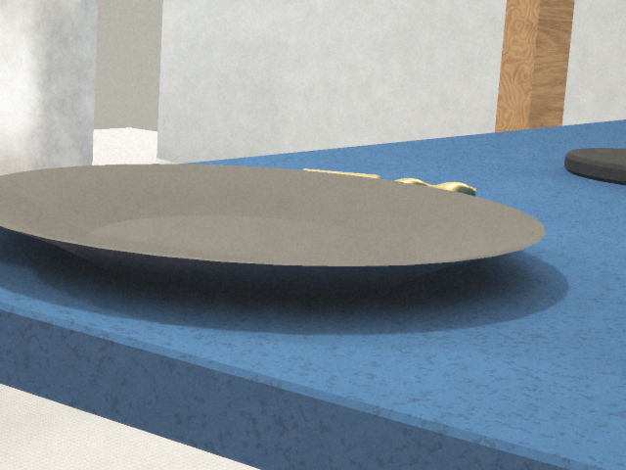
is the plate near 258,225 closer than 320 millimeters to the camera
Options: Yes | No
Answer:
No
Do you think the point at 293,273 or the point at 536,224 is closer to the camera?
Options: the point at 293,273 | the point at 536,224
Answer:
the point at 293,273
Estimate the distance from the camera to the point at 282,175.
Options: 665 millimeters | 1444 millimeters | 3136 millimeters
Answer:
665 millimeters
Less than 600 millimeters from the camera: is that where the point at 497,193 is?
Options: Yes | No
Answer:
No
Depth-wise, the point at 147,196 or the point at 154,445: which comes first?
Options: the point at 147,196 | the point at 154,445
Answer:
the point at 147,196
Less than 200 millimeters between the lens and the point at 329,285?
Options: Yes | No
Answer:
No
